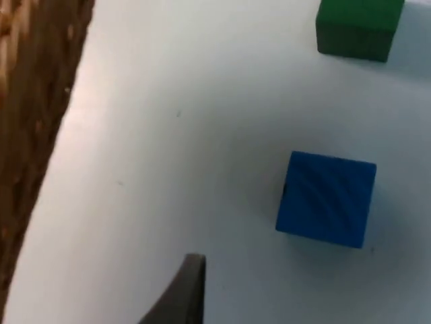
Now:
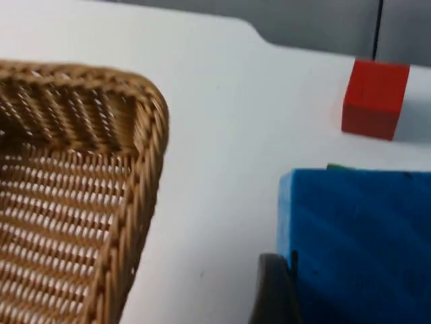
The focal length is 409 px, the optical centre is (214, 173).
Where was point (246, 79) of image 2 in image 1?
out of view
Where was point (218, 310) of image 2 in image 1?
[199, 155]
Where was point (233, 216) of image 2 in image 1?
[211, 42]
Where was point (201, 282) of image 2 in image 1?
[178, 125]
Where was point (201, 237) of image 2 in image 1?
[174, 72]
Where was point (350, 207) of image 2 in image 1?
moved
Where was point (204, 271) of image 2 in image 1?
[180, 113]
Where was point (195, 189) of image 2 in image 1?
[162, 12]
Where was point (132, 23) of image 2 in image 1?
out of view
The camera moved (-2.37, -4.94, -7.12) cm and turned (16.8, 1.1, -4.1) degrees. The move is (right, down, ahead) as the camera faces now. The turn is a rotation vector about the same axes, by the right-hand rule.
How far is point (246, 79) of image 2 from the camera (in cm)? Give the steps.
Match in image 1: out of view, so can't triangulate
Depth ≈ 48.3 cm
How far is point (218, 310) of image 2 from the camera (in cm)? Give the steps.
Match in image 1: (199, 155)
Lens distortion: small
With the camera's turn undone = (199, 155) rotated by (-16.8, -1.1, 4.1) degrees = (187, 276)
Parallax in y = 276 − 310 = -34 px
Pixels from centre = 276 − 173 = 103 px
Depth = (focal length × move down − pixels from centre × move ahead) ÷ parallax = (409 × (-4.94) − 103 × (-7.12)) ÷ (-34) = (-2020.46 − (-733.36)) ÷ (-34) = -1287.1 ÷ (-34) = 37.9 cm
